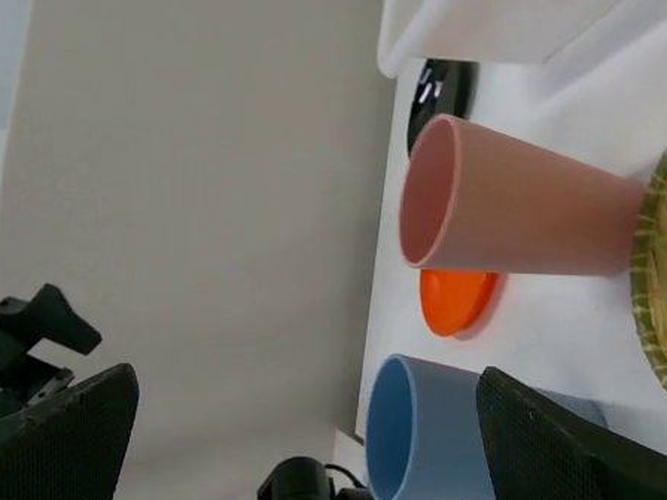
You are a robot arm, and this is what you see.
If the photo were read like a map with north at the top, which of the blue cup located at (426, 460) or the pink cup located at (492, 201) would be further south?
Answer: The blue cup.
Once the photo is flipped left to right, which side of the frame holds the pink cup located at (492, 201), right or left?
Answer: Left.
